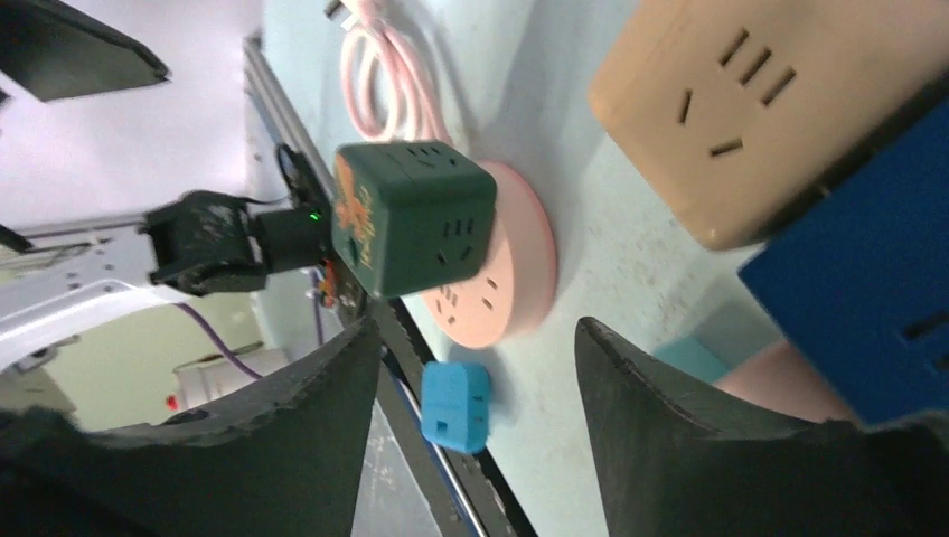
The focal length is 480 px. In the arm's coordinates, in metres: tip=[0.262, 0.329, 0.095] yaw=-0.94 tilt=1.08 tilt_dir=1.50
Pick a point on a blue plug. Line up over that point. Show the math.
Blue plug: pixel (456, 383)
Spot straight below the gripper: (652, 276)
Gap right in the image ≈ -0.126 m
Gap up in the image ≈ -0.100 m
Image right, in the arm's axes = (cos(yaw), sin(yaw)) = (cos(-0.94), sin(-0.94)) = (0.590, -0.808)
Image up, in the arm's axes = (-sin(yaw), cos(yaw)) = (0.808, 0.590)
Move = gap right × image right + gap up × image up = -0.126 × (0.590, -0.808) + (-0.100) × (0.808, 0.590) = (-0.155, 0.043) m
New position = tip + move = (0.262, 0.329) + (-0.155, 0.043) = (0.107, 0.372) m
Distance to move = √((-0.155)² + 0.043²) = 0.161 m
Lined up to begin with (within 0.02 m)? 0.161 ≥ 0.02, so no
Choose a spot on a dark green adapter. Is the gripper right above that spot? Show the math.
Dark green adapter: pixel (413, 207)
Spot straight below the gripper: (652, 276)
Gap right in the image ≈ -0.059 m
Gap up in the image ≈ 0.028 m
Image right, in the arm's axes = (cos(yaw), sin(yaw)) = (cos(-0.94), sin(-0.94)) = (0.590, -0.808)
Image up, in the arm's axes = (-sin(yaw), cos(yaw)) = (0.808, 0.590)
Move = gap right × image right + gap up × image up = -0.059 × (0.590, -0.808) + 0.028 × (0.808, 0.590) = (-0.012, 0.064) m
New position = tip + move = (0.262, 0.329) + (-0.012, 0.064) = (0.250, 0.393) m
Distance to move = √((-0.012)² + 0.064²) = 0.065 m
Lined up (within 0.02 m)? 0.065 ≥ 0.02, so no
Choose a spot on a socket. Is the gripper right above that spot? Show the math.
Socket: pixel (749, 90)
Spot straight below the gripper: (652, 276)
Gap right in the image ≈ 0.064 m
Gap up in the image ≈ 0.065 m
Image right, in the arm's axes = (cos(yaw), sin(yaw)) = (cos(-0.94), sin(-0.94)) = (0.590, -0.808)
Image up, in the arm's axes = (-sin(yaw), cos(yaw)) = (0.808, 0.590)
Move = gap right × image right + gap up × image up = 0.064 × (0.590, -0.808) + 0.065 × (0.808, 0.590) = (0.090, -0.013) m
New position = tip + move = (0.262, 0.329) + (0.090, -0.013) = (0.352, 0.316) m
Distance to move = √(0.090² + (-0.013)²) = 0.091 m
Lined up (within 0.02 m)? 0.091 ≥ 0.02, so no
